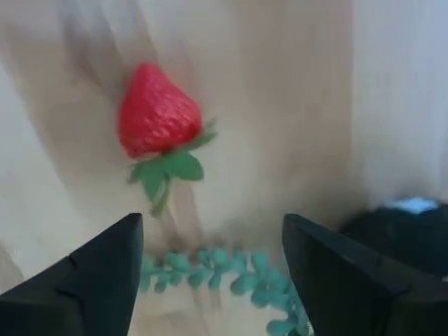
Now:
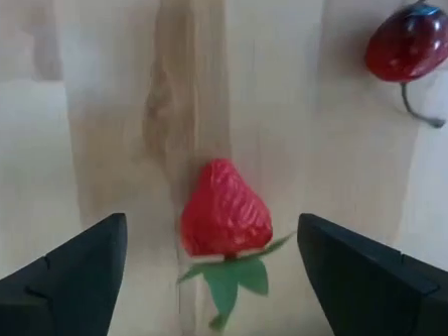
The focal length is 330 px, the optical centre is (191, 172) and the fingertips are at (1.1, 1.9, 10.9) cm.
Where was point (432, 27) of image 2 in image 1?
out of view
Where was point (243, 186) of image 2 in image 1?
[171, 87]
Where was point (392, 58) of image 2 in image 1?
out of view
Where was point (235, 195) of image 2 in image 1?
[162, 96]
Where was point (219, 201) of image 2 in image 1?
[147, 104]
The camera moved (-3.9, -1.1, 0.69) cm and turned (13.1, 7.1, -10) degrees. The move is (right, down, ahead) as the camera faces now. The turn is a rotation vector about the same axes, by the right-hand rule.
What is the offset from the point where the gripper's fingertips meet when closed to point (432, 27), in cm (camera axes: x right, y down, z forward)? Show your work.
In image 1: out of view, so can't triangulate
Depth ≈ 9.8 cm
Right of the camera ≈ 7.3 cm
Down from the camera ≈ -4.4 cm
From the fingertips = (right, down, depth) - fingertips = (7.3, -4.4, 9.8) - (1.1, 1.9, 10.9) = (6.2, -6.3, -1.1) cm
Between the fingers? no
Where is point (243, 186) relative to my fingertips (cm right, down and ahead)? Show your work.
In image 1: (171, 87)
Lens distortion: small
With the camera's turn undone = (171, 87) rotated by (-13.1, -7.1, 10) degrees = (139, 158)
Disparity in x = 139 - 243 = -104 px
Pixels from centre = 139 - 191 = -52 px
Depth = (focal length * move right - pixels from centre * move ahead) / disparity = (330 * (-3.9) - (-52) * 0.69) / (-104) = (-1287 - (-35.88)) / (-104) = -1251.12 / (-104) = 12.0 cm
Right of the camera = (x - centre x) * depth / focal length = (243 - 191) * 12.0 / 330 = 1.9 cm
Down from the camera = (y - centre y) * depth / focal length = (186 - 172) * 12.0 / 330 = 0.5 cm
From the fingertips = (right, down, depth) - fingertips = (1.9, 0.5, 12.0) - (1.1, 1.9, 10.9) = (0.8, -1.4, 1.1) cm
Between the fingers? maybe
